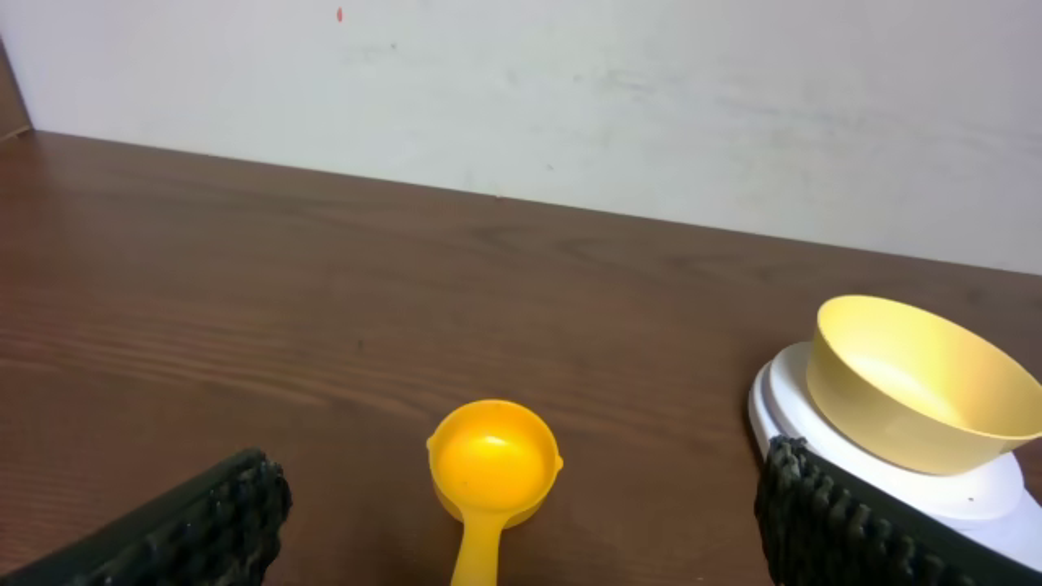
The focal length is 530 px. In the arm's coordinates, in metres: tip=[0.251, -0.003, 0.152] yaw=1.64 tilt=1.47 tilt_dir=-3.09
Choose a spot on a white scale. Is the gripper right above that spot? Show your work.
White scale: pixel (979, 502)
Spot straight below the gripper: below the picture
Gap right in the picture: about 0.265 m
Gap up in the picture: about 0.115 m
Picture right, in the arm's axes = (cos(yaw), sin(yaw)) = (cos(1.64), sin(1.64)) = (-0.069, 0.998)
Picture up, in the arm's axes = (-sin(yaw), cos(yaw)) = (-0.998, -0.069)
Move = gap right * picture right + gap up * picture up = 0.265 * (-0.069, 0.998) + 0.115 * (-0.998, -0.069) = (-0.133, 0.257) m
New position = tip + move = (0.251, -0.003) + (-0.133, 0.257) = (0.118, 0.254) m
Length of the move = sqrt((-0.133)^2 + 0.257^2) = 0.289 m
Lined up (within 0.02 m)? 0.289 >= 0.02, so no
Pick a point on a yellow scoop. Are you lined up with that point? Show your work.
Yellow scoop: pixel (497, 463)
Spot straight below the gripper: below the picture
Gap right in the picture: about 0.009 m
Gap up in the picture: about 0.129 m
Picture right, in the arm's axes = (cos(yaw), sin(yaw)) = (cos(1.64), sin(1.64)) = (-0.069, 0.998)
Picture up, in the arm's axes = (-sin(yaw), cos(yaw)) = (-0.998, -0.069)
Move = gap right * picture right + gap up * picture up = 0.009 * (-0.069, 0.998) + 0.129 * (-0.998, -0.069) = (-0.129, 0.000) m
New position = tip + move = (0.251, -0.003) + (-0.129, 0.000) = (0.122, -0.003) m
Length of the move = sqrt((-0.129)^2 + 0.000^2) = 0.129 m
Lined up (within 0.02 m)? 0.129 >= 0.02, so no
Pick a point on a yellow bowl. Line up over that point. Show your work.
Yellow bowl: pixel (920, 391)
Spot straight below the gripper: below the picture
Gap right in the picture: about 0.277 m
Gap up in the picture: about 0.191 m
Picture right, in the arm's axes = (cos(yaw), sin(yaw)) = (cos(1.64), sin(1.64)) = (-0.069, 0.998)
Picture up, in the arm's axes = (-sin(yaw), cos(yaw)) = (-0.998, -0.069)
Move = gap right * picture right + gap up * picture up = 0.277 * (-0.069, 0.998) + 0.191 * (-0.998, -0.069) = (-0.210, 0.263) m
New position = tip + move = (0.251, -0.003) + (-0.210, 0.263) = (0.041, 0.260) m
Length of the move = sqrt((-0.210)^2 + 0.263^2) = 0.337 m
Lined up before the move (within 0.02 m)? 0.337 >= 0.02, so no
